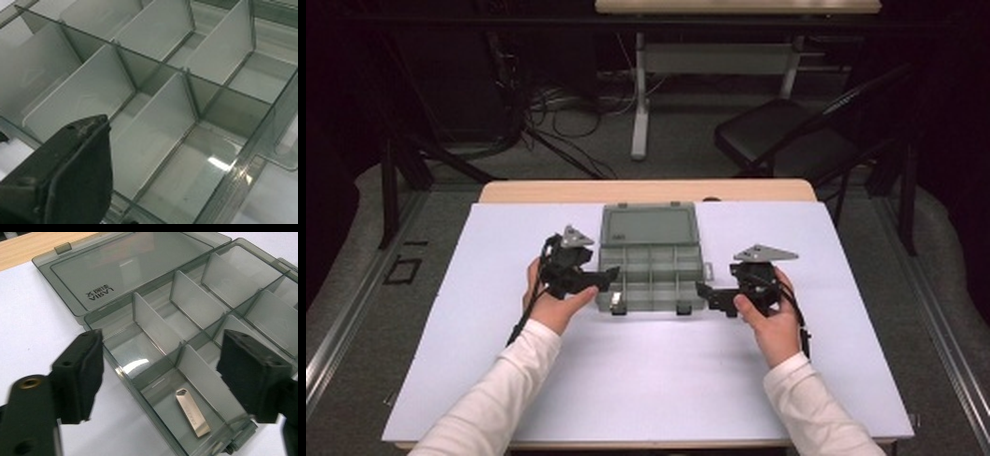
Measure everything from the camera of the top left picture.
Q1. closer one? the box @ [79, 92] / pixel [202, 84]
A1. pixel [202, 84]

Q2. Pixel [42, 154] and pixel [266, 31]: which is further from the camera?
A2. pixel [266, 31]

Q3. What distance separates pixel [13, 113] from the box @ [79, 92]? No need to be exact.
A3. ~2 in

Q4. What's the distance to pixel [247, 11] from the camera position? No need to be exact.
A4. ~8 in

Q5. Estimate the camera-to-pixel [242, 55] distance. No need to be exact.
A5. ~8 in

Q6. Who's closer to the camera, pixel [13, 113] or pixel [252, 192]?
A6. pixel [252, 192]

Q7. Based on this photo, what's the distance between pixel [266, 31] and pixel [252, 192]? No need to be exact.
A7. ~4 in

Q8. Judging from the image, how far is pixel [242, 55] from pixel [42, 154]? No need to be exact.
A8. ~6 in

